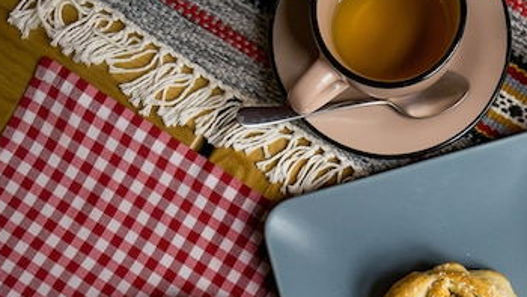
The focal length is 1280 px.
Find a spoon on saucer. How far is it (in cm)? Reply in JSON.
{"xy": [398, 104], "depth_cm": 74.5}
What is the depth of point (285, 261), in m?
0.761
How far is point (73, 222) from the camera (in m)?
0.769
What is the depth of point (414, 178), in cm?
76.9
